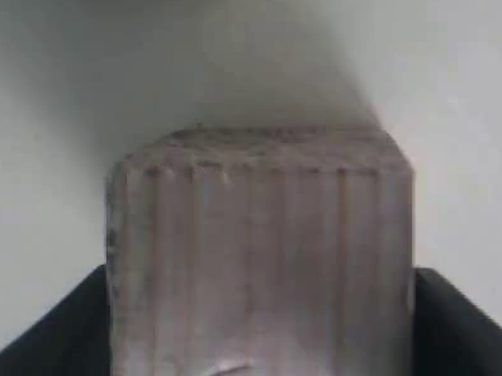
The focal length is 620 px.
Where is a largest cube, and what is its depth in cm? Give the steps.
Location: (260, 244)
Endpoints: (110, 298), (411, 298)
Apparent size = 411 - 110 = 301 px
Actual size: about 4.4 cm
Distance from the camera = focal length * actual size / apparent size = 620 * 4.4 / 301 = 9.1 cm
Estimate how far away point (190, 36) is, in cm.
14.9
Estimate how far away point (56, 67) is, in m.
0.154
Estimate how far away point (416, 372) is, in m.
0.081
